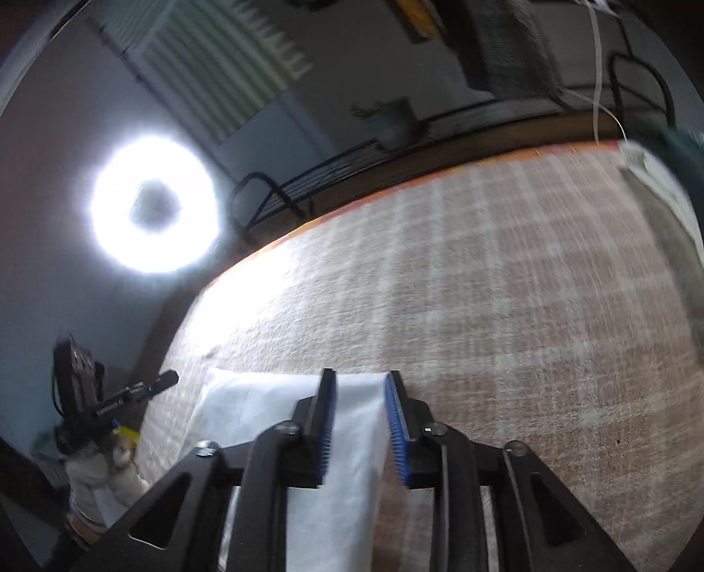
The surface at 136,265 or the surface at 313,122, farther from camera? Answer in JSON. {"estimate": "surface at 313,122"}
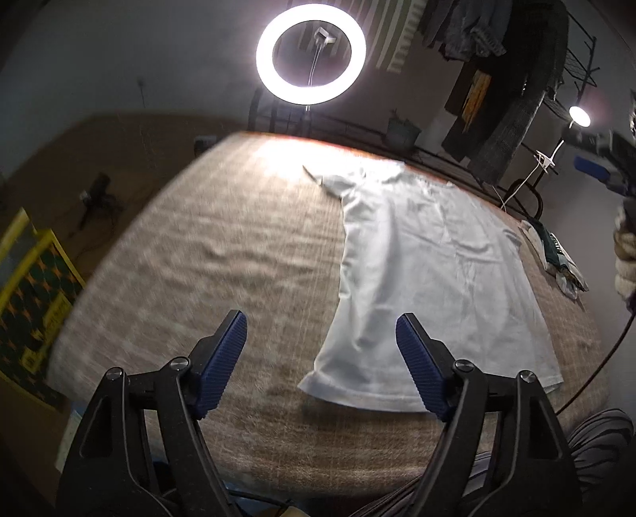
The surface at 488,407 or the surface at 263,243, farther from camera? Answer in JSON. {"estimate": "surface at 263,243"}
